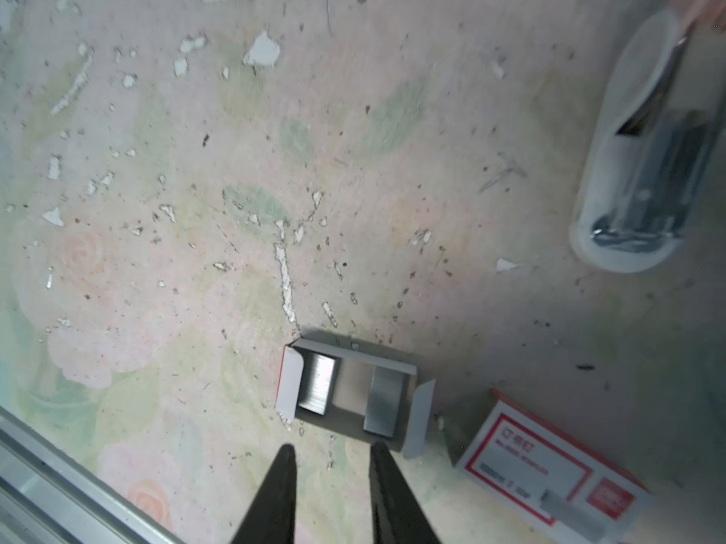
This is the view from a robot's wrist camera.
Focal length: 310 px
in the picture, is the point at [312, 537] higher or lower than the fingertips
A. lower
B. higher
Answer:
A
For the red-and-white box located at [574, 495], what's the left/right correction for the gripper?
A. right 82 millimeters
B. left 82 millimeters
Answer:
A
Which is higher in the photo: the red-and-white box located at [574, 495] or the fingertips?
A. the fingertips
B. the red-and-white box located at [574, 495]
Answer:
A
